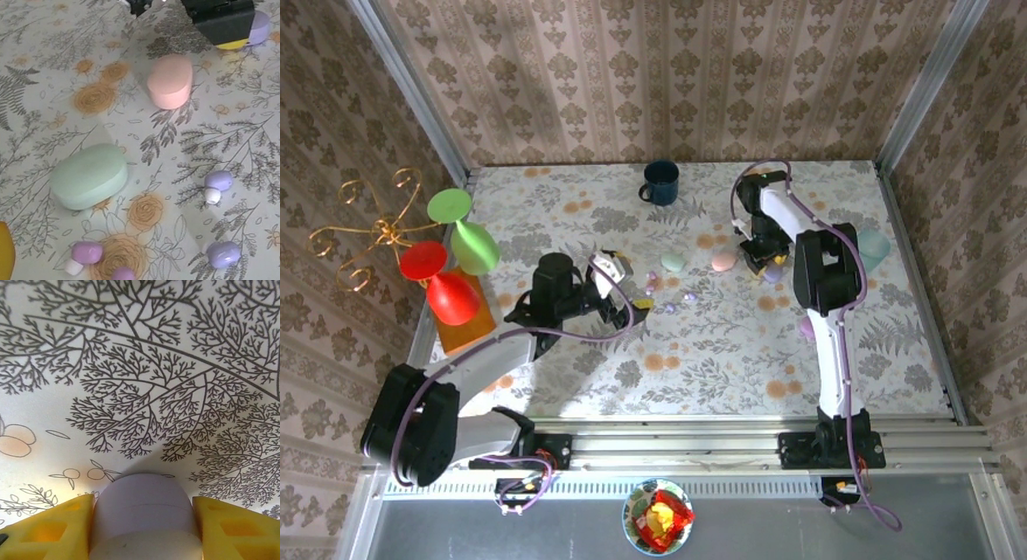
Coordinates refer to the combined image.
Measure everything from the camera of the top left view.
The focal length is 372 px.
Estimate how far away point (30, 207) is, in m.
0.293
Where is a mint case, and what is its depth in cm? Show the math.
Position in the image: (89, 176)
Edge pixels: (54, 195), (125, 158)
Span in pixels = √((125 − 54)² + (195 − 158)²) = 80 px
True span ≈ 5.8 cm
Distance = focal length × true span / span in pixels = 372 × 5.8 / 80 = 27.0 cm
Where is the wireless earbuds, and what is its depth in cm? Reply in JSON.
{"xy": [217, 184], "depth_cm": 28.1}
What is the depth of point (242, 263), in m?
0.249
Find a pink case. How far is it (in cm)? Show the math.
Position in the image: (171, 80)
Edge pixels: (147, 82), (191, 82)
Span in pixels = 191 − 147 = 44 px
True span ≈ 4.2 cm
Distance = focal length × true span / span in pixels = 372 × 4.2 / 44 = 35.5 cm
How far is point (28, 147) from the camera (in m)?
0.336
